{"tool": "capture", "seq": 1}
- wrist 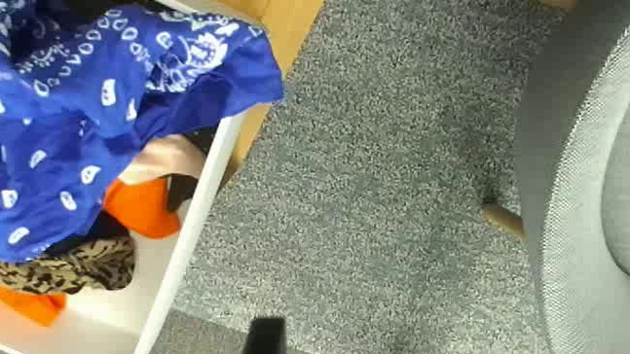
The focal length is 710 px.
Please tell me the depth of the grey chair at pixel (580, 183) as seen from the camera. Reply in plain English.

As far as I can tell, the grey chair at pixel (580, 183) is 0.52 m from the camera.

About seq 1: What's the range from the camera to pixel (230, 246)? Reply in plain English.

The camera is separated from pixel (230, 246) by 1.48 m.

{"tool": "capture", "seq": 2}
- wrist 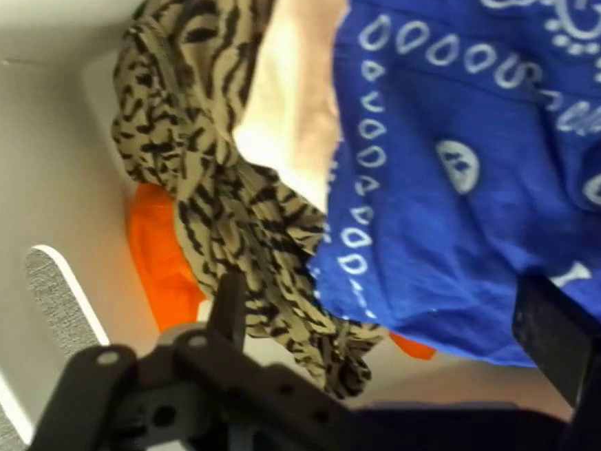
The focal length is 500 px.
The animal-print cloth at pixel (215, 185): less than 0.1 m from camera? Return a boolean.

False

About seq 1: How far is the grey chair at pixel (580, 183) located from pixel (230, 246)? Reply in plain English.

distance from the grey chair at pixel (580, 183) to pixel (230, 246) is roughly 1.03 m

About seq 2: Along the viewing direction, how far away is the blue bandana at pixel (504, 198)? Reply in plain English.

The blue bandana at pixel (504, 198) has a depth from the camera of 0.14 m.

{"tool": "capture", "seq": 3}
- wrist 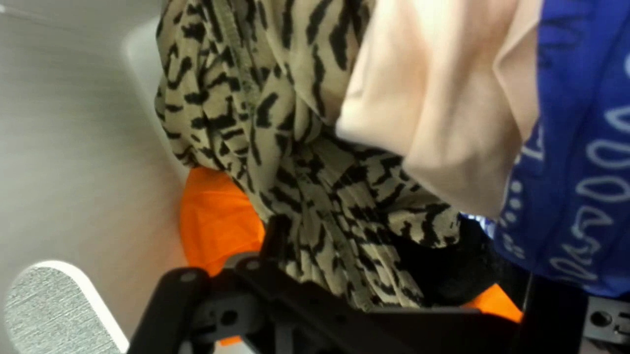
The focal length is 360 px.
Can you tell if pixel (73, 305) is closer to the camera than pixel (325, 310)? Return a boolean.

False

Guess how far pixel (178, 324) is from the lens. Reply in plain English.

The distance from the camera to pixel (178, 324) is 0.09 m.

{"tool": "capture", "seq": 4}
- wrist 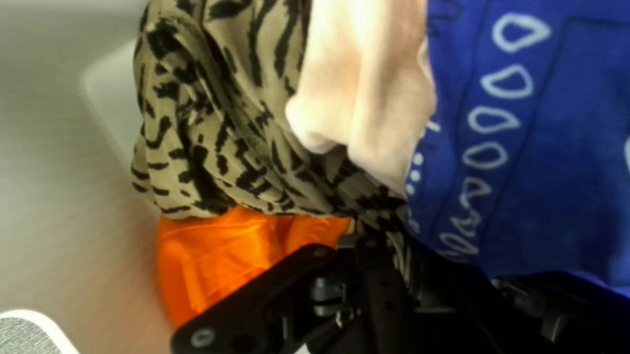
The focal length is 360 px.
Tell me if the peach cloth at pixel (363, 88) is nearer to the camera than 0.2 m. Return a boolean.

True

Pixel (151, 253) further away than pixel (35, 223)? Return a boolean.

True

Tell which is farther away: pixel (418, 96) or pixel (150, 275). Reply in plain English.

For pixel (418, 96) versus pixel (150, 275), the deeper object is pixel (150, 275).

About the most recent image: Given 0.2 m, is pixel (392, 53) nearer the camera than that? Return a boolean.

True

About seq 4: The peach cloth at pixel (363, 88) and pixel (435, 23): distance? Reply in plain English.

distance from the peach cloth at pixel (363, 88) to pixel (435, 23) is roughly 0.02 m

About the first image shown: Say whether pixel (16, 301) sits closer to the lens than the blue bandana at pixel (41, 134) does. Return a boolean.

False

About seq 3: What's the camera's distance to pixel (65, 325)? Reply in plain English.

Relative to the camera, pixel (65, 325) sits at a depth of 0.99 m.

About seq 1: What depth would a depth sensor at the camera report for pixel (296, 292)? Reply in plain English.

Pixel (296, 292) sits 1.49 m from the camera.

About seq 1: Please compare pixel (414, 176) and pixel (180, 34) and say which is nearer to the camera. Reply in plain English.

Comparing how far pixel (414, 176) and pixel (180, 34) are from the camera, the nearer is pixel (180, 34).

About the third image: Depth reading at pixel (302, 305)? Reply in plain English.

As far as I can tell, pixel (302, 305) is 0.09 m from the camera.

